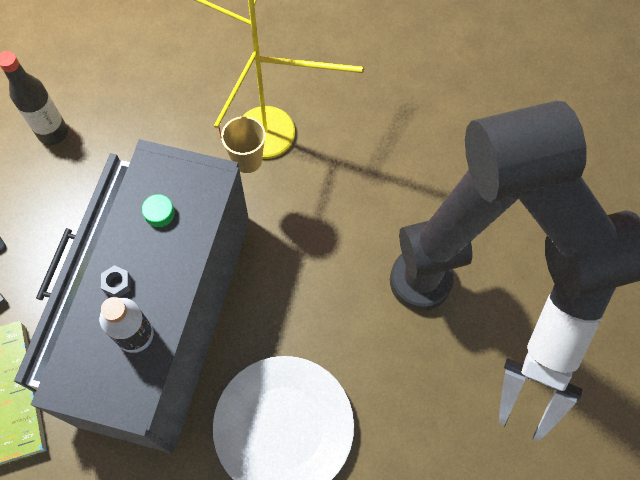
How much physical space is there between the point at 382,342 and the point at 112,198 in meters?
0.513

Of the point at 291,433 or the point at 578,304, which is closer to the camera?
the point at 578,304

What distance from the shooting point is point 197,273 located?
3.525ft

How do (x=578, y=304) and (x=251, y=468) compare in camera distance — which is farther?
(x=251, y=468)

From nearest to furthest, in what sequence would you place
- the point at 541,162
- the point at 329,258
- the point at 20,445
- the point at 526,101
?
1. the point at 541,162
2. the point at 20,445
3. the point at 329,258
4. the point at 526,101

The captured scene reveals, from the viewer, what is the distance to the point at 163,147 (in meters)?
1.155

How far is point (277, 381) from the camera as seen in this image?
121.9cm

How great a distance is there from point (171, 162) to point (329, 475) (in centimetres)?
55.4

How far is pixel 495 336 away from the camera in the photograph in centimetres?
126.1

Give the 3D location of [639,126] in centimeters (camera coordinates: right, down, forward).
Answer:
(62.8, -22.3, 142.7)

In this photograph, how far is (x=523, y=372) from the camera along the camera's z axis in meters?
0.902

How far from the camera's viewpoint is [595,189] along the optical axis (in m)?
1.373

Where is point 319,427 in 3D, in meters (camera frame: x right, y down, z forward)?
(-0.001, 0.308, 1.194)

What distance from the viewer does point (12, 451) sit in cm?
115.2

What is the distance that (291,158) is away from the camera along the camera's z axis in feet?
4.565

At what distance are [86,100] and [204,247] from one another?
53.4 cm

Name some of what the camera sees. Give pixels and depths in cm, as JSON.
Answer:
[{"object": "cup", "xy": [244, 141], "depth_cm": 119.9}]

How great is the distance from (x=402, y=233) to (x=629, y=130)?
23.36 inches
